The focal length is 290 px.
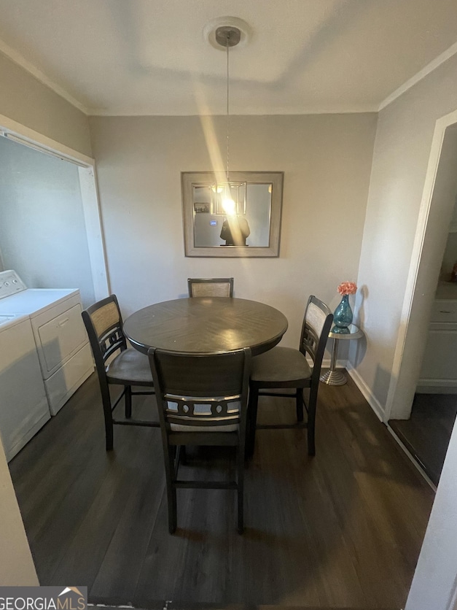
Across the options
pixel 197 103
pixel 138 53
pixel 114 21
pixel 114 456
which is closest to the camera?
pixel 114 21

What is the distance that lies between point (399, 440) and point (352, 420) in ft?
1.07

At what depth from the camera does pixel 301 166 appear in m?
2.51

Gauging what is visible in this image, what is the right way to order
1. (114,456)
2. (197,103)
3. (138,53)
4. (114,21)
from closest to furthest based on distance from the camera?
(114,21) < (138,53) < (114,456) < (197,103)

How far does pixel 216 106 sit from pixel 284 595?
3.08m

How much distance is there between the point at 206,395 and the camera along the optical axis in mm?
1230

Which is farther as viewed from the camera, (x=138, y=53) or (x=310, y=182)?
(x=310, y=182)

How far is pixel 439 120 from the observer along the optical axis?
1.64m

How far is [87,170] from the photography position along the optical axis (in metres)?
2.54

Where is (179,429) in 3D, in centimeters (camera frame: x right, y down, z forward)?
(-23, 59, 136)

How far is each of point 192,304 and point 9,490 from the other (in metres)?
1.60

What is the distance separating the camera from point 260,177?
8.23 feet

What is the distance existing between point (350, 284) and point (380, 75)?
1.49 metres

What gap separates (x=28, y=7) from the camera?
1262mm

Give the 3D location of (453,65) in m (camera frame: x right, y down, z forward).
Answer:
(1.21, -1.29, 1.55)

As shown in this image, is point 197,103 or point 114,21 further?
point 197,103

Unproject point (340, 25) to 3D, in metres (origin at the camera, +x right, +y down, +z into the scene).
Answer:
(0.54, -1.34, 1.39)

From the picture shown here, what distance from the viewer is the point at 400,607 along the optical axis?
3.79 feet

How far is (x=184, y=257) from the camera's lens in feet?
9.02

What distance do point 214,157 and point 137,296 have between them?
1476mm

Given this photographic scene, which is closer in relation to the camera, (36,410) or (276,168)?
(36,410)

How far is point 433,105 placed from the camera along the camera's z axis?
5.65ft

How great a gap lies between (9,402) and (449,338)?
126 inches
